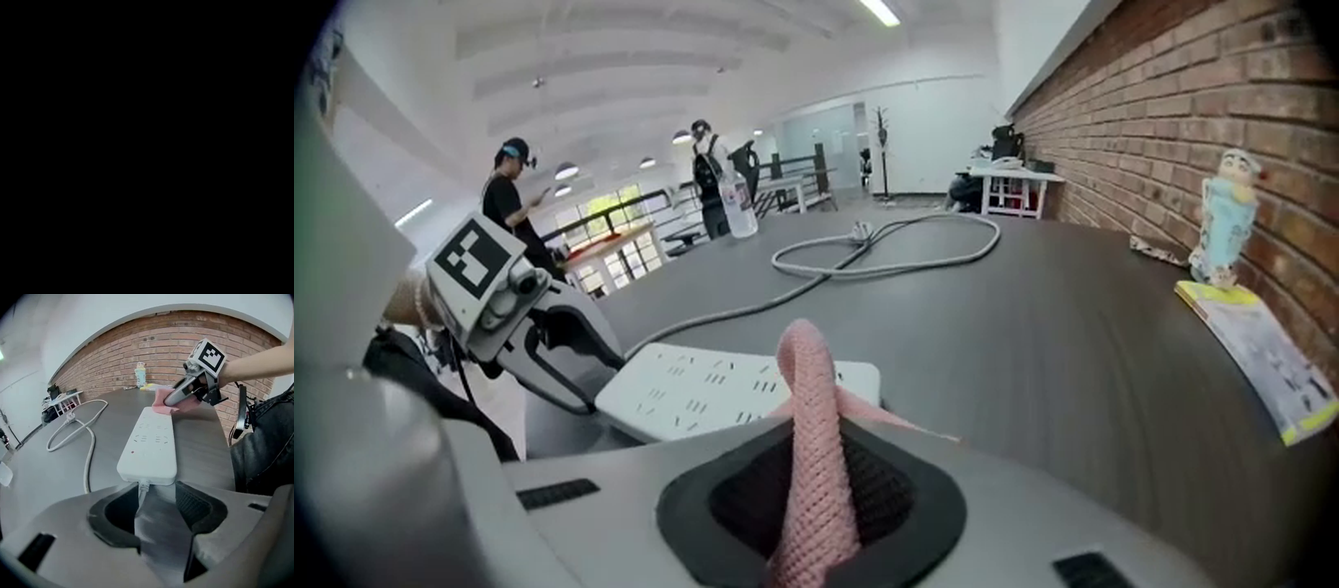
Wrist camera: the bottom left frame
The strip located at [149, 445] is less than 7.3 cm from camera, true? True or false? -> false
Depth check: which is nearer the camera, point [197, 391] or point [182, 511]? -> point [182, 511]
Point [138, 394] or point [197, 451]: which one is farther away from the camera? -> point [138, 394]
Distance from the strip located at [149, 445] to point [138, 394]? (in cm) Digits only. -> 51.5
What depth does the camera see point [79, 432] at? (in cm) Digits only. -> 25.0
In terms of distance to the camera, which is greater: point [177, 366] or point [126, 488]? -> point [177, 366]
